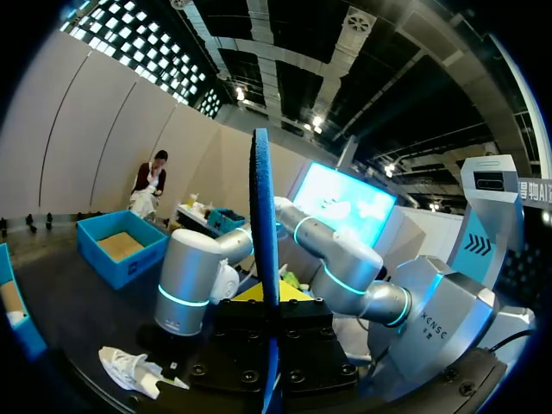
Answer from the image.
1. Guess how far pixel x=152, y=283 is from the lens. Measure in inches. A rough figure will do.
Approximately 24 inches.
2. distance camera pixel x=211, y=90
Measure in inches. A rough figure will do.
I'd estimate 237 inches.
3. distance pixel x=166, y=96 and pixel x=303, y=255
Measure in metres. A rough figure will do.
2.75 metres
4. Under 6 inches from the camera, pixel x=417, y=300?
no
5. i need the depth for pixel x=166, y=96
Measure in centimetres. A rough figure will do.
About 171 centimetres.
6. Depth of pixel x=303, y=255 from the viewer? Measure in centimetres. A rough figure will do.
220 centimetres from the camera.
